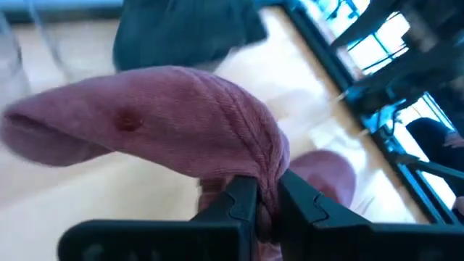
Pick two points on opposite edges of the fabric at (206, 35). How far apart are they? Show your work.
Real span ≈ 23.3 cm
Endpoints: (116, 35), (266, 35)
Apparent span = 266 − 116 = 150 px
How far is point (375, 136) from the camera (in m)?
0.588
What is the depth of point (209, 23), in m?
0.312
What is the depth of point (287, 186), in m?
0.077
